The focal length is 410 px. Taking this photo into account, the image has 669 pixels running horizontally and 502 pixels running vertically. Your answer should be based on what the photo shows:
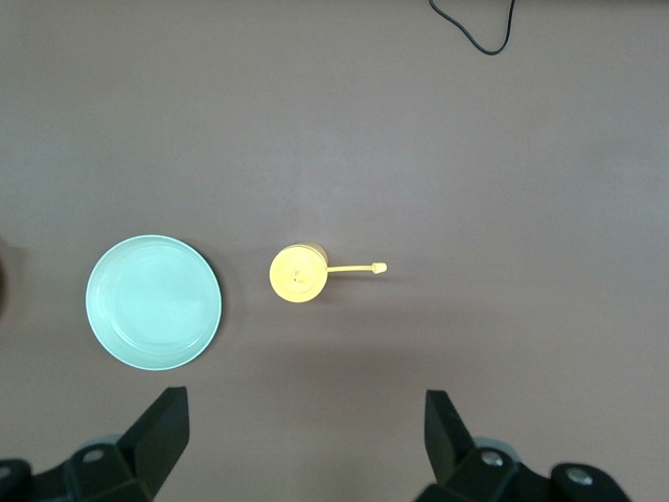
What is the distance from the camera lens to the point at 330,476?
0.622m

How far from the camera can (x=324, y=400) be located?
0.614 metres

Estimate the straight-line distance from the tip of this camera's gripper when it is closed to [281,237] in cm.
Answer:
45.0

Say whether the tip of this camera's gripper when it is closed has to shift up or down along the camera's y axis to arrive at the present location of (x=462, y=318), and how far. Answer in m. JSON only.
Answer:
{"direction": "down", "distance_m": 0.038}

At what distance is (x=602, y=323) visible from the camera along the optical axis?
60.2 centimetres

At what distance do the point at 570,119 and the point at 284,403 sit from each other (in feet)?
1.960

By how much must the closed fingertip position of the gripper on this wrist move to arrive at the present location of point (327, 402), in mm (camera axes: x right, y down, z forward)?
(-3, 168, 451)

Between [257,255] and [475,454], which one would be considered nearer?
[475,454]

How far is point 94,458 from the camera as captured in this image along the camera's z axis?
104mm

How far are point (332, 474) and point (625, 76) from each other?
734 mm

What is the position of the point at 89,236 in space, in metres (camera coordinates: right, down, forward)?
(-0.373, -0.024, 0.605)

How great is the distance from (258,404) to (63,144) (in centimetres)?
48.7

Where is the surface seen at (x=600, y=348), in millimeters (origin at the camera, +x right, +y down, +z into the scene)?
(397, 145, 604)

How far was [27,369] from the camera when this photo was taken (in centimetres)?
61.8

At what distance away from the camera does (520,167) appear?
0.590m

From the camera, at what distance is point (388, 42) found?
582 millimetres

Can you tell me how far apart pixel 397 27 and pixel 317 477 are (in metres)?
0.685

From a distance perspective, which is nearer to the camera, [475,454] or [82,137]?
[475,454]

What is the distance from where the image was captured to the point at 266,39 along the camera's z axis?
58.4 cm

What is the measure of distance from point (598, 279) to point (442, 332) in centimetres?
24.5

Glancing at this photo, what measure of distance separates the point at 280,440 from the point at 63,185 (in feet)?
1.664

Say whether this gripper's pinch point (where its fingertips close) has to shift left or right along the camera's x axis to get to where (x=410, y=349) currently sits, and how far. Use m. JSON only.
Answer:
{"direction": "right", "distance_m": 0.121}

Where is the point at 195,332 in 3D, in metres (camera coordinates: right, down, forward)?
(-0.210, 0.118, 0.601)

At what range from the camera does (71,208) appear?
23.72 inches
